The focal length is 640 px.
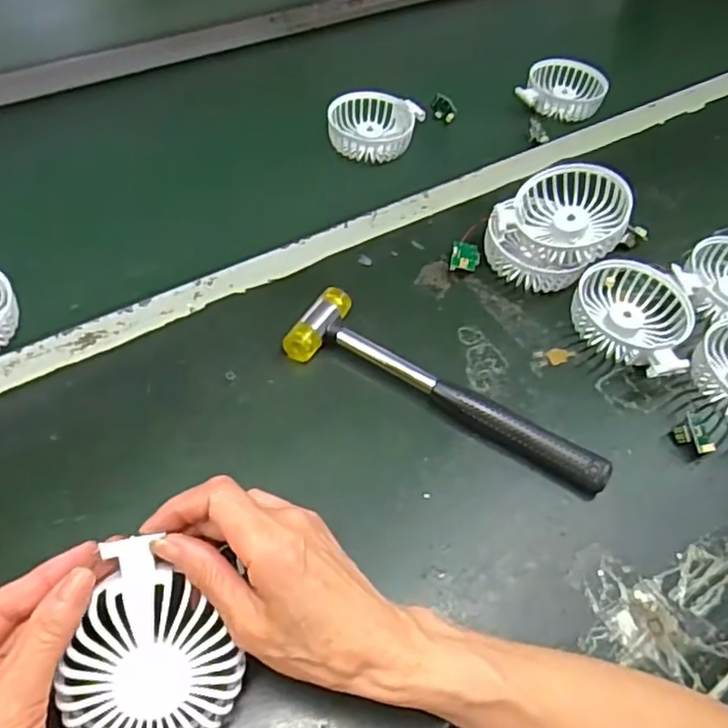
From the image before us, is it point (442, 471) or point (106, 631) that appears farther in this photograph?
point (442, 471)

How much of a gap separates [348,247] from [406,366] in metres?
0.14

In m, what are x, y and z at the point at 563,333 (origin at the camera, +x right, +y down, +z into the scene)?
(0.161, -0.025, 0.517)

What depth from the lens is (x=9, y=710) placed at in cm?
25.2

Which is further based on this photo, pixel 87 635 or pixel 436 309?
pixel 436 309

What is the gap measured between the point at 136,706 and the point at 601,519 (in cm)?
30.0

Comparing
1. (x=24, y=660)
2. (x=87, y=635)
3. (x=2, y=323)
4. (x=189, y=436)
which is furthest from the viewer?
(x=2, y=323)

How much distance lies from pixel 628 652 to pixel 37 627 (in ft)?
1.04

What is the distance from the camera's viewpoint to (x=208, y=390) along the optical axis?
1.484 ft

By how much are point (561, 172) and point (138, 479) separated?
41.3 cm

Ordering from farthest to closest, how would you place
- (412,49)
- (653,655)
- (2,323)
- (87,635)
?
(412,49), (2,323), (653,655), (87,635)

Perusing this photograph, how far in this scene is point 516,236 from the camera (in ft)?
1.77

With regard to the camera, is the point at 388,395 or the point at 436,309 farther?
the point at 436,309

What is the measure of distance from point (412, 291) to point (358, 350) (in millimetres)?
89

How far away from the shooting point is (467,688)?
30.2 centimetres

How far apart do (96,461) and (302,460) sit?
0.434 feet

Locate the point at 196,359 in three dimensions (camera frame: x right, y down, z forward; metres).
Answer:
(-0.121, -0.003, 0.464)

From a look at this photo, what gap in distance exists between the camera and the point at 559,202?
1.763 ft

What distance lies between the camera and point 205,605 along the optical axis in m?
0.30

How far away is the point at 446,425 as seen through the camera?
1.485 feet

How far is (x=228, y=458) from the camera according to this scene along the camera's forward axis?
0.42 metres

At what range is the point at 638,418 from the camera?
47.7 cm

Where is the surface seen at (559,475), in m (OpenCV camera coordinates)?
(0.133, 0.076, 0.435)
